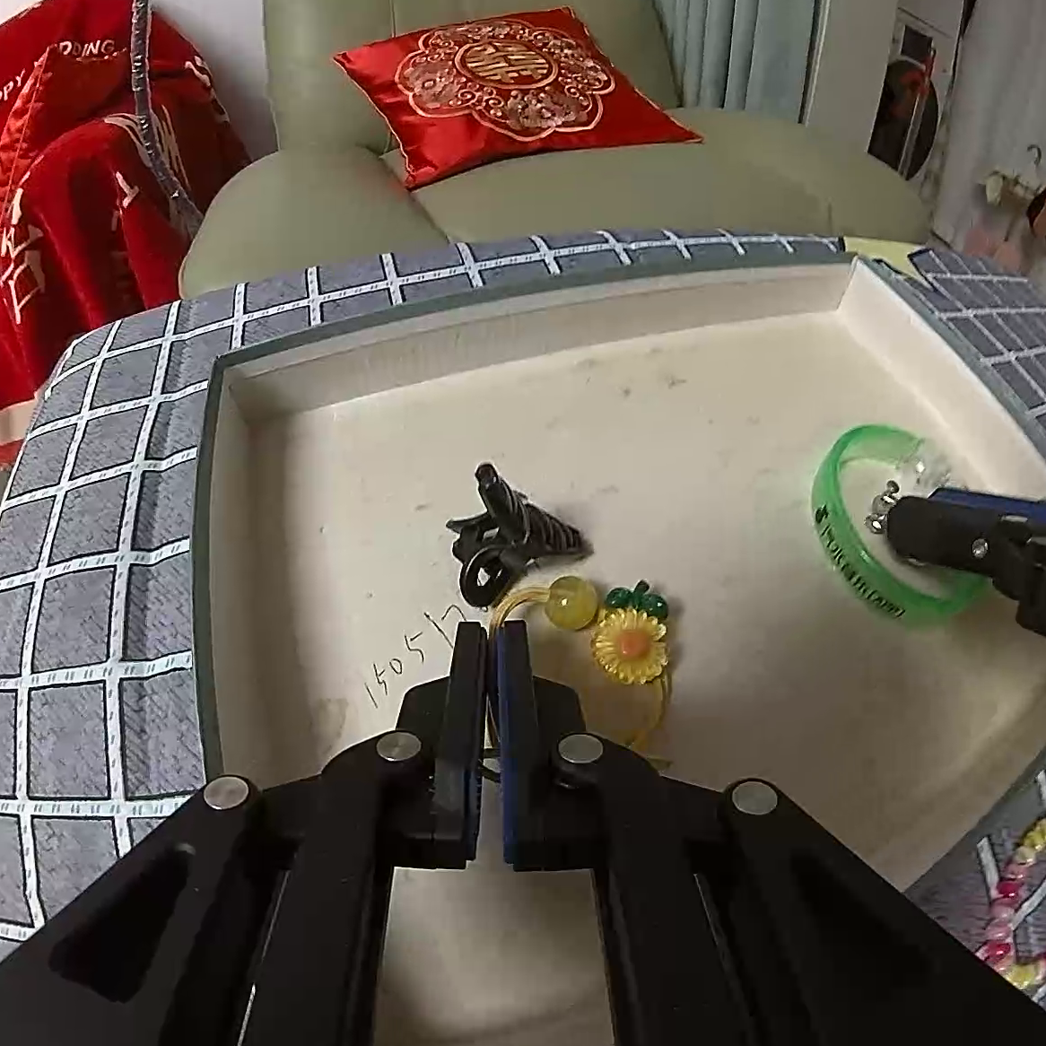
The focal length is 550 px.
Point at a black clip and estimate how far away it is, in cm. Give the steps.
Pixel: (496, 544)
Edges: (464, 598), (535, 506)
Size in pixels = √((535 - 464)² + (598 - 506)²) = 116 px
Actual size ≈ 2.9 cm
Distance = focal length × actual size / size in pixels = 550 × 2.9 / 116 = 13.8 cm
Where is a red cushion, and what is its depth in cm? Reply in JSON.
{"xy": [466, 94], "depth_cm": 58.0}
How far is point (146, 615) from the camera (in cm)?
14.6
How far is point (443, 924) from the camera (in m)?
0.096
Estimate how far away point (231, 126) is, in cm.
100.7
